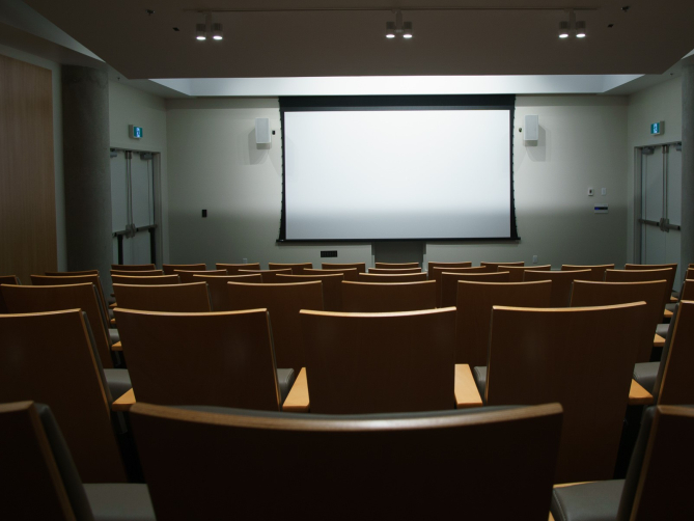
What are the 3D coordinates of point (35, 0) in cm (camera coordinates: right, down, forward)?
(-259, -218, 526)

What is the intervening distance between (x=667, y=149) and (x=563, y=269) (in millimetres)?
5314

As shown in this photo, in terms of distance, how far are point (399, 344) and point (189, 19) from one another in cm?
507

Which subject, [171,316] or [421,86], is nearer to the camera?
[171,316]

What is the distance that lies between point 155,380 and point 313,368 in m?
0.52

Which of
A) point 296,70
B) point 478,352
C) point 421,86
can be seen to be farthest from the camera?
point 421,86

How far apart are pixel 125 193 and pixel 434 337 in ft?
29.6

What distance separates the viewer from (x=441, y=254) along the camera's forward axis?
34.8ft

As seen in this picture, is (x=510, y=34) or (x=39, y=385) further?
(x=510, y=34)

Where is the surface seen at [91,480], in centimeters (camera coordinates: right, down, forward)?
(-80, 69, 196)

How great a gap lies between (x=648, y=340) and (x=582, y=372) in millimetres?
1118

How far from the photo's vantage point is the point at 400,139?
10418mm

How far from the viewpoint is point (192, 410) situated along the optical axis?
783 millimetres

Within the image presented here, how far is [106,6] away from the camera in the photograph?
5.40 m

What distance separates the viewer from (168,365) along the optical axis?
1896 mm

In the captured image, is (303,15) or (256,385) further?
(303,15)

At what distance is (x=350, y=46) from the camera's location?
21.7 ft

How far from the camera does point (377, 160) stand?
34.5 ft

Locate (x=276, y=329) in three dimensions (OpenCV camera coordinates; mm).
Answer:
(-334, 331, 2918)

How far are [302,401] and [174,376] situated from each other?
0.42 m

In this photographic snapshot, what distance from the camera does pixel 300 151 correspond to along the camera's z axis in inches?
419

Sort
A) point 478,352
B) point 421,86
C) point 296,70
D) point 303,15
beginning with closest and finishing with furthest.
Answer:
point 478,352 → point 303,15 → point 296,70 → point 421,86

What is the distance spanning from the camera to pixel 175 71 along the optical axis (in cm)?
755
